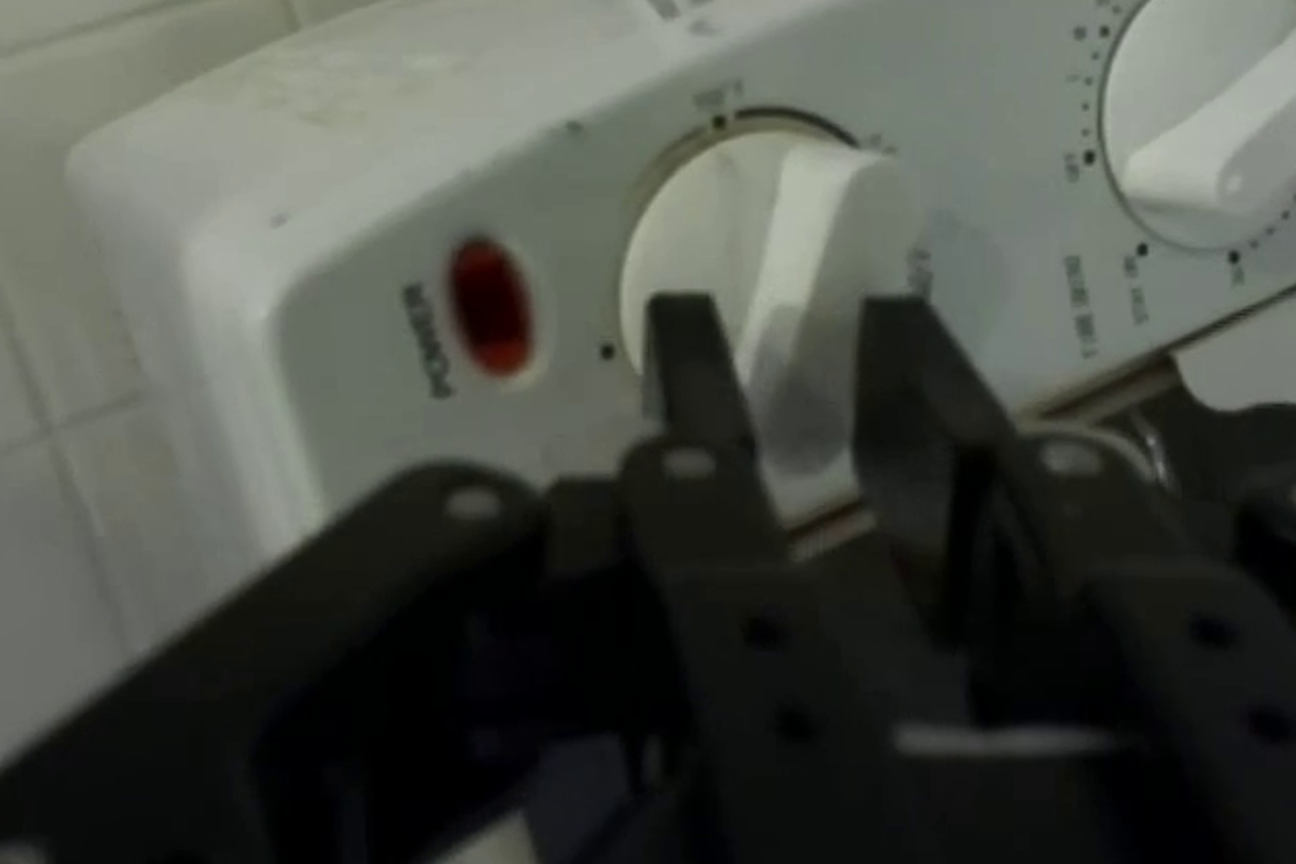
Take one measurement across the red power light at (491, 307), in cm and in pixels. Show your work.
Physical span ≈ 1.7 cm
Edges: (477, 239), (505, 376)
Span in pixels = √((505 - 477)² + (376 - 239)²) = 140 px
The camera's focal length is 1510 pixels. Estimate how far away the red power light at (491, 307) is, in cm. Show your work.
Depth = focal length · physical span / span in pixels = 1510 · 1.7 / 140 = 18.3 cm
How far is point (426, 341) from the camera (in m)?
0.174
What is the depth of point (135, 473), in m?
0.475
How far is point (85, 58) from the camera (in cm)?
46.4
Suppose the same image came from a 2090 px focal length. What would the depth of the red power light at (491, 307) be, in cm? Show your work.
Depth = focal length · physical span / span in pixels = 2090 · 1.7 / 140 = 25.4 cm
